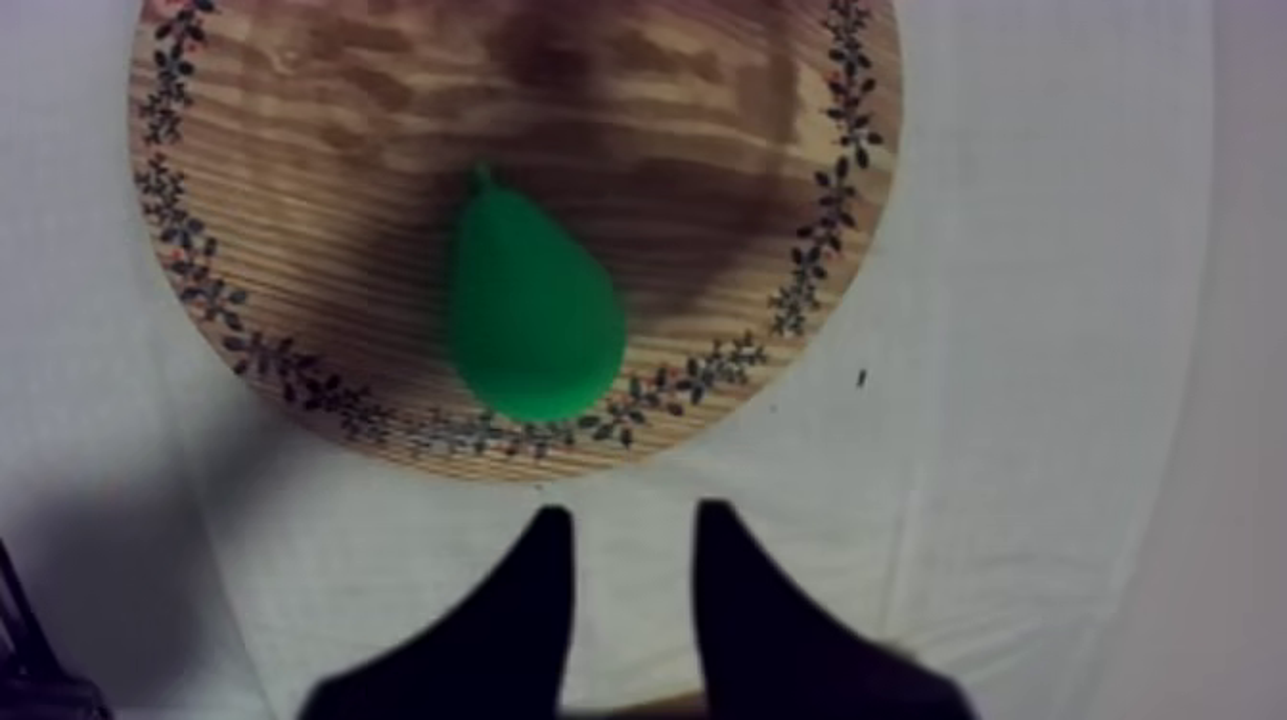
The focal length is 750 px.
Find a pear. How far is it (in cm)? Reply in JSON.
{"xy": [533, 316], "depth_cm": 22.8}
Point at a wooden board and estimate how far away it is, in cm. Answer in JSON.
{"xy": [632, 117], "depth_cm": 26.6}
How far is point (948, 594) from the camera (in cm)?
38.1
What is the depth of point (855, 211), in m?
0.287
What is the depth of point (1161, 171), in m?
0.325
